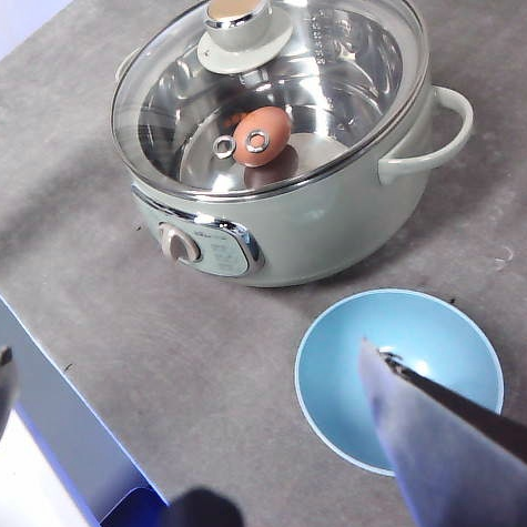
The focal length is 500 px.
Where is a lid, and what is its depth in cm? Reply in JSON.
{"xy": [345, 77], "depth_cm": 42.5}
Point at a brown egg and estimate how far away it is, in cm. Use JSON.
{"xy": [269, 121], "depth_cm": 41.3}
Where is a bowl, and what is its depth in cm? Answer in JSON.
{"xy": [442, 344], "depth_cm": 33.6}
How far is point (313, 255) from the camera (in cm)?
36.5
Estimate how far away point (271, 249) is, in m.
0.356
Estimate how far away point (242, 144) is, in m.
0.418
